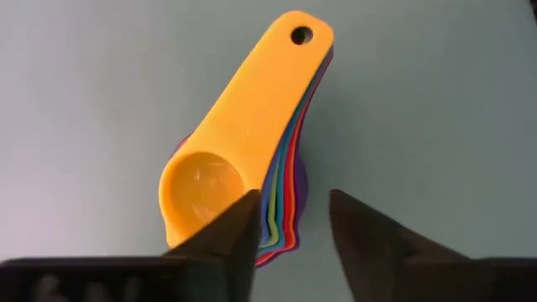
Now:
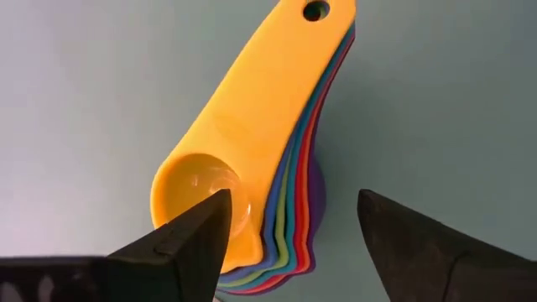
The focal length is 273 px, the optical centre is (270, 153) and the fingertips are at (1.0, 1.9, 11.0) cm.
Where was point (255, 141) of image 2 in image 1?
[252, 142]
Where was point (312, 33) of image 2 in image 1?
[298, 55]
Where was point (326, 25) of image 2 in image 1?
[310, 49]
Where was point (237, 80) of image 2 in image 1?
[237, 92]
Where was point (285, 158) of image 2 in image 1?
[276, 157]
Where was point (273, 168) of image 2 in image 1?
[267, 165]
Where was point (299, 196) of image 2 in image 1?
[287, 187]
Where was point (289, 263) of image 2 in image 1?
[278, 242]
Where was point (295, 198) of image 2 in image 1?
[284, 189]
